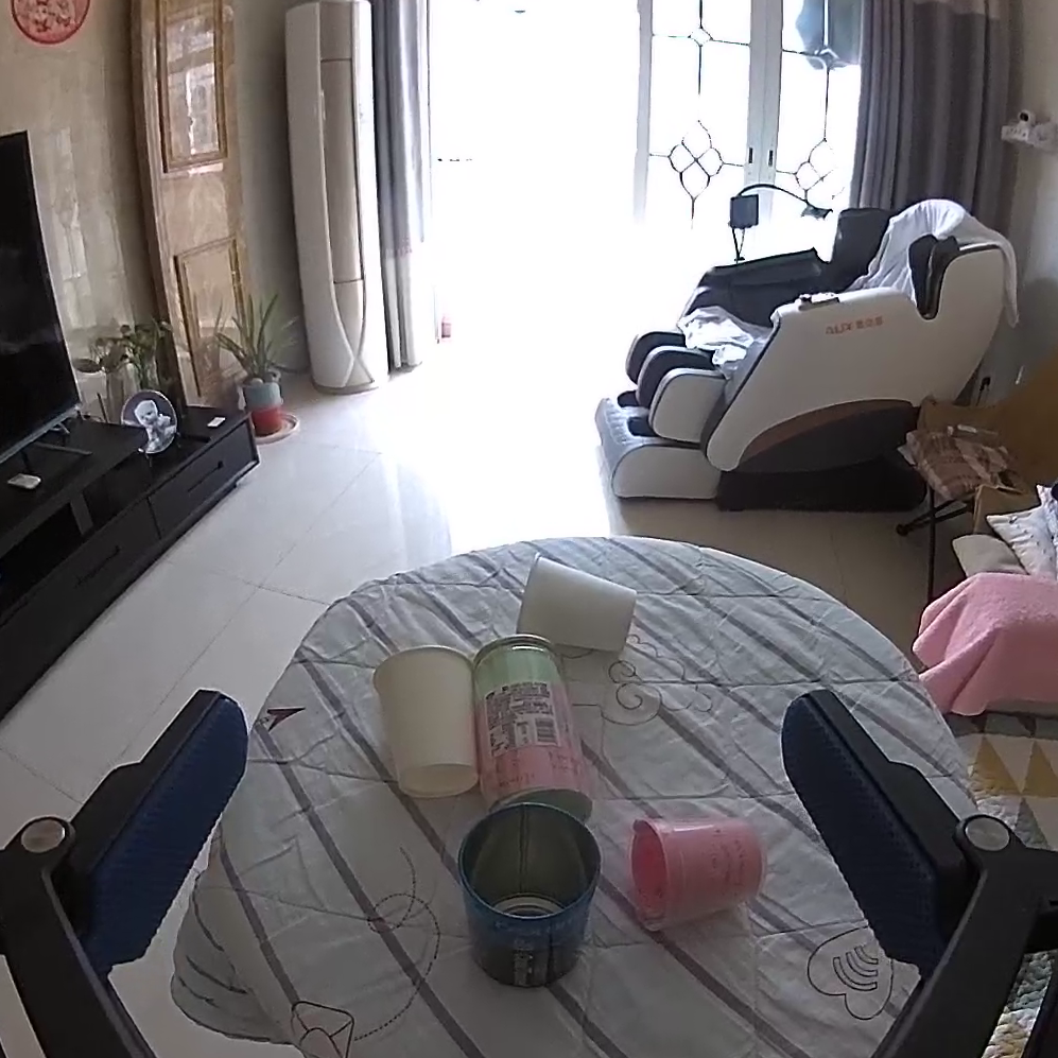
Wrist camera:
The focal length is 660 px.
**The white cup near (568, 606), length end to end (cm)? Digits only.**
9

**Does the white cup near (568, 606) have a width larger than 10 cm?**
No.

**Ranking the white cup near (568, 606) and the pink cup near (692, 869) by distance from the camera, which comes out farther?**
white cup

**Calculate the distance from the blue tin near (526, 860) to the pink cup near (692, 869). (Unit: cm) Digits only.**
9

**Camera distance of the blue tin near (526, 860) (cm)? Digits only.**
33

